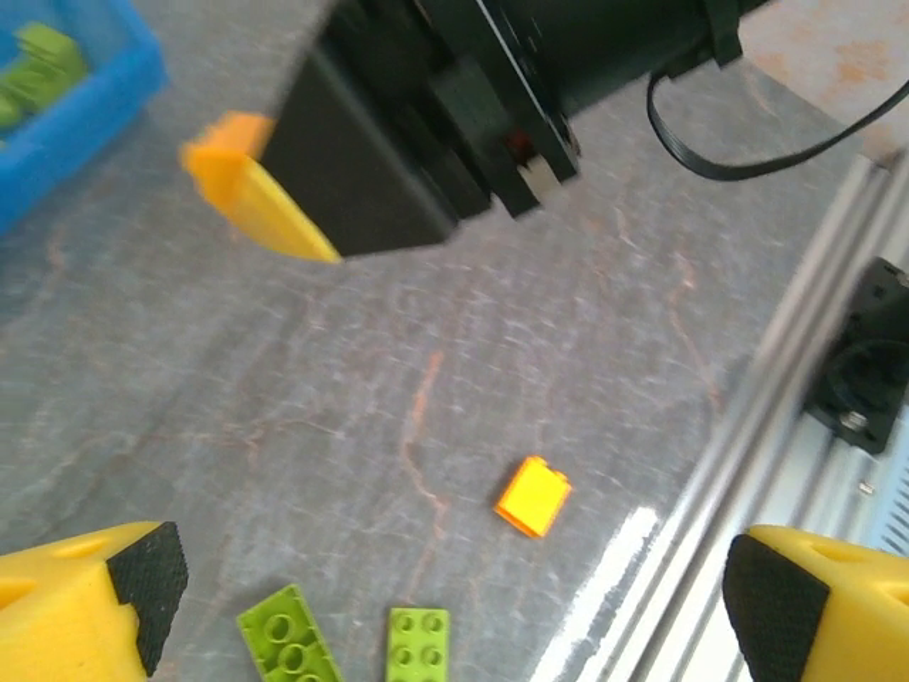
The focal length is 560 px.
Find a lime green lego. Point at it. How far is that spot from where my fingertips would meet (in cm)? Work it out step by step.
Where the fingertips would meet: pixel (454, 549), depth ≈ 9.4 cm
Lime green lego: pixel (418, 631), depth ≈ 30.5 cm
Ahead = object depth − fingertip depth = 30.5 − 9.4 = 21.1 cm
Right of the fingertips ≈ -1.7 cm
Down from the fingertips ≈ 12.4 cm
Distance = √(ahead² + right² + down²) = √(21.1² + (-1.7)² + 12.4²) = 24.5 cm
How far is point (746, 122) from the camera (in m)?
0.57
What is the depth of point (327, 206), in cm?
15.2
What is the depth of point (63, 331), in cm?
34.3
